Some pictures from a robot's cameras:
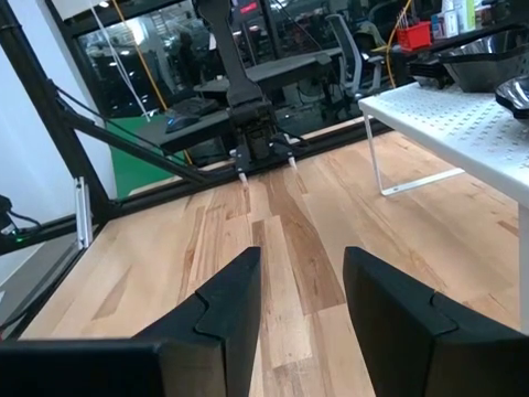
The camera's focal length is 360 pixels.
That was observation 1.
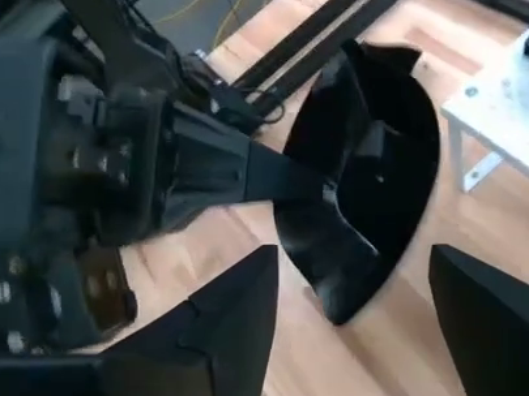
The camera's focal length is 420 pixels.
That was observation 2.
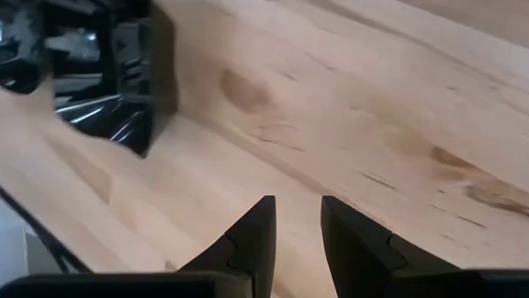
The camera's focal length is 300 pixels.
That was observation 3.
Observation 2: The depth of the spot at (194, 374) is 2 inches.
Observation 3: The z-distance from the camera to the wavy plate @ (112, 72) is 8 inches.
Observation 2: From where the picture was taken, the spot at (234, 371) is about 3 inches away.
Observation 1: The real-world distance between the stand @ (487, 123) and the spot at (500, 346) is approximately 10 inches.
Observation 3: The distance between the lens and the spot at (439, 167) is 5 inches.
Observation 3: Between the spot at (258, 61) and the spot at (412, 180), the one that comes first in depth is the spot at (412, 180).
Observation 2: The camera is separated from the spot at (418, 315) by 15 inches.
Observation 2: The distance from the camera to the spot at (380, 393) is 15 inches.
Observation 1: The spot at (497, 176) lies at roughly 8 inches from the camera.
